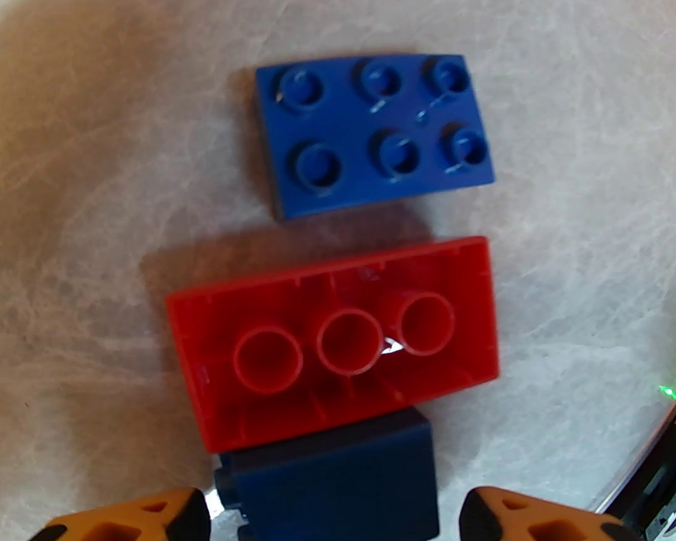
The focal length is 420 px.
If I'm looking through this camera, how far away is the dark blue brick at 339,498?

70 mm.

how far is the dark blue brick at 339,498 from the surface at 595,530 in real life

approx 54 mm

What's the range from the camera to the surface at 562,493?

The surface at 562,493 sits about 125 mm away.

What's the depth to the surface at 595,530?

Its depth is about 58 mm.

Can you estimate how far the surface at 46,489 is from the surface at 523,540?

Just about 123 mm.

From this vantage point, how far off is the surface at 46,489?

Estimated at 84 mm.

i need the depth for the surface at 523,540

Depth: 61 mm.

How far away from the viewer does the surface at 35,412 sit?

The camera is 83 mm from the surface at 35,412.

